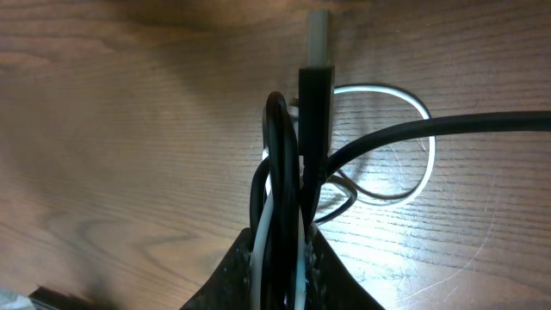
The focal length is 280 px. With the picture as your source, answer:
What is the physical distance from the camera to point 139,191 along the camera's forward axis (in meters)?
0.289

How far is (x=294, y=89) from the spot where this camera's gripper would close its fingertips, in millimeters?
116

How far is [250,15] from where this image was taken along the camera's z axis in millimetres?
173

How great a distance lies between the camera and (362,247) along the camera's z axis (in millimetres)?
207

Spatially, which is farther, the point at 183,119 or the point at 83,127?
the point at 83,127

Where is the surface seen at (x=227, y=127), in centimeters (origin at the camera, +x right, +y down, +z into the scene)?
(-3.4, -2.0, 21.3)

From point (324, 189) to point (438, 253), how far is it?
0.086 metres

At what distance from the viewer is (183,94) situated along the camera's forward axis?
0.217 metres

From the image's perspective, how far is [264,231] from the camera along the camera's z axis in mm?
84

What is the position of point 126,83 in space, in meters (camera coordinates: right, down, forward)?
(-0.124, -0.059, 0.236)

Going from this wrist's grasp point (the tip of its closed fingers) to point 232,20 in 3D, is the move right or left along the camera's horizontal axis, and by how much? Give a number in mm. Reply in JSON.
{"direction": "left", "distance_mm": 26}

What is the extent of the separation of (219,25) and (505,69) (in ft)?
0.534

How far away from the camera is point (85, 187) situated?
1.072ft

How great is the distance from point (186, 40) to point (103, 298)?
0.442 m

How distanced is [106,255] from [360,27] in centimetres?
40.9

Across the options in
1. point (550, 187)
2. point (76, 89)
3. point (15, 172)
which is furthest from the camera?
point (15, 172)

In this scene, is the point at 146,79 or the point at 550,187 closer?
the point at 550,187

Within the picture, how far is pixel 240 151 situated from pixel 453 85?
144 mm

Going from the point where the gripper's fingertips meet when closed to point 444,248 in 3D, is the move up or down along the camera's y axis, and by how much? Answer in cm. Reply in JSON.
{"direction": "down", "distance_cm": 2.8}

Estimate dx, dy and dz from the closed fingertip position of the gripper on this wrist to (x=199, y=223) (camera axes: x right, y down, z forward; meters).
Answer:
(-0.071, 0.033, 0.175)

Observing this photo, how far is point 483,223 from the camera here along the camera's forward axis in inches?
6.56

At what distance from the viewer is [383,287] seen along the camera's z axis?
0.214 m

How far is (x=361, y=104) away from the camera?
0.168 meters

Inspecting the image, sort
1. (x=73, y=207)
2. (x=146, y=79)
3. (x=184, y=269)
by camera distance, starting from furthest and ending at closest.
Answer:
(x=73, y=207) → (x=184, y=269) → (x=146, y=79)

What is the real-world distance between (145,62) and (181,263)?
0.703 ft

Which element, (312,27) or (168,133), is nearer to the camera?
(312,27)

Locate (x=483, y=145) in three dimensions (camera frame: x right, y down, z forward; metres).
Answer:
(0.115, -0.005, 0.151)
